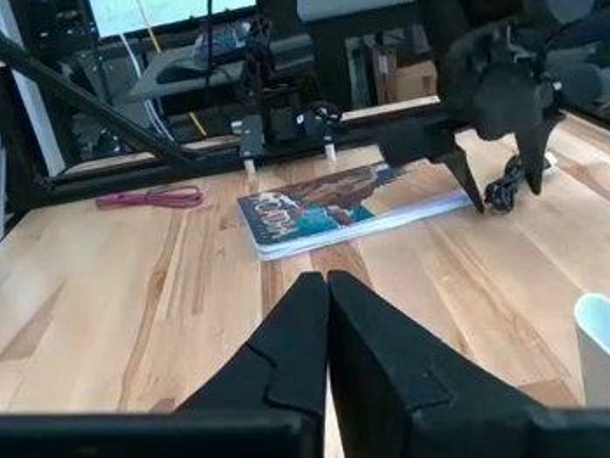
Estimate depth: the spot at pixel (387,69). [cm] Roughly 334.1 cm.
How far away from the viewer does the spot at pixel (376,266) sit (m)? Around 0.466 m.
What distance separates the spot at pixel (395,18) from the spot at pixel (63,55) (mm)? About 2985 mm, straight-line.
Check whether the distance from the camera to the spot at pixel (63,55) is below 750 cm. Yes
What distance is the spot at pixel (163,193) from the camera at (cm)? Roughly 69.2 cm from the viewpoint.
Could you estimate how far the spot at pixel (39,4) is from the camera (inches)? The depth is 129.8 in.
